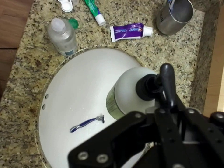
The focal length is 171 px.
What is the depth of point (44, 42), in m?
0.486
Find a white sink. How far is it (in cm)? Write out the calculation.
Pixel: (80, 79)
Opposite edges: (40, 142), (127, 54)
Apparent span = √((127 − 40)² + (142 − 54)²) = 124 px
Actual span ≈ 35.8 cm
Distance from the camera = focal length × actual span / apparent span = 171 × 35.8 / 124 = 49.4 cm
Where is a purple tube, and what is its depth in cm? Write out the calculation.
Pixel: (130, 31)
Opposite edges: (110, 34), (153, 29)
Apparent span = √((153 − 110)² + (34 − 29)²) = 43 px
Actual span ≈ 13.4 cm
Distance from the camera = focal length × actual span / apparent span = 171 × 13.4 / 43 = 53.3 cm
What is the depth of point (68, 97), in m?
0.505
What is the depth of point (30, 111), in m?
0.464
